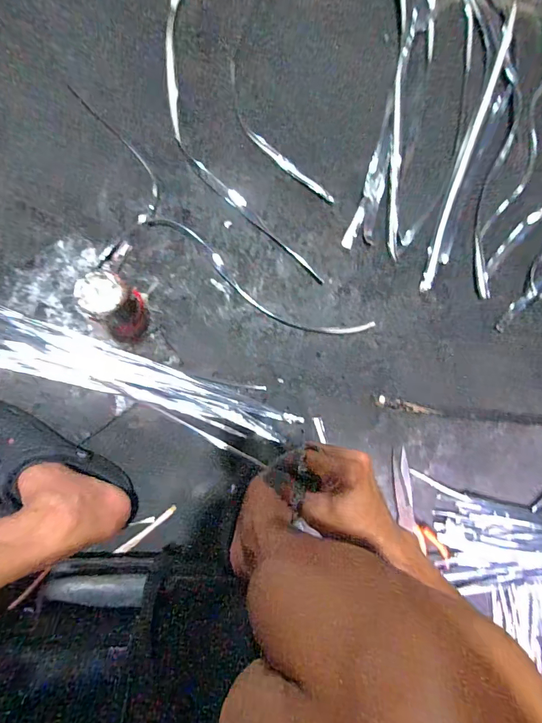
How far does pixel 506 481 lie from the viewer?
61.6 centimetres

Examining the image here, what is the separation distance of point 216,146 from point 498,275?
1.590ft

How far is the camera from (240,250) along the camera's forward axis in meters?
0.581

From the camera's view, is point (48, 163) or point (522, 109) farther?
point (522, 109)

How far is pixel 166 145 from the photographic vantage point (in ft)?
1.840

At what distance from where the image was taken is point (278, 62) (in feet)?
1.922

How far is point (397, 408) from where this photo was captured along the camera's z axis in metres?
0.611

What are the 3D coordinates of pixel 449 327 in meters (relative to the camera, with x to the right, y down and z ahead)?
(0.287, -0.054, 0.612)

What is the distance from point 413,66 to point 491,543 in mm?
767

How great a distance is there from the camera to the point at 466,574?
60.6cm

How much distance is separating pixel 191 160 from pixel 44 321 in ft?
1.043

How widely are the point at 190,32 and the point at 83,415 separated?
582mm

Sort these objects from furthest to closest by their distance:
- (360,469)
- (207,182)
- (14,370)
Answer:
(207,182) → (14,370) → (360,469)

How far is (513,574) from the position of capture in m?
0.608

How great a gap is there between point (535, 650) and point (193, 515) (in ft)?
1.892

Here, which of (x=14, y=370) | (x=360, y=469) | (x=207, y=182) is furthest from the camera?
(x=207, y=182)

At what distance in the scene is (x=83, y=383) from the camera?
0.542 metres

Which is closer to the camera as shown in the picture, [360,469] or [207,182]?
[360,469]

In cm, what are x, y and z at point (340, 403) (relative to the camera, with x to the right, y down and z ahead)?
(11.2, 6.7, 61.2)

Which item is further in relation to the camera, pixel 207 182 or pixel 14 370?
pixel 207 182

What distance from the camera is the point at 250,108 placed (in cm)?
58.4

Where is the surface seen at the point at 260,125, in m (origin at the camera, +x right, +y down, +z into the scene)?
(-0.017, -0.367, 0.588)

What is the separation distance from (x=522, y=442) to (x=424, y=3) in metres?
0.707
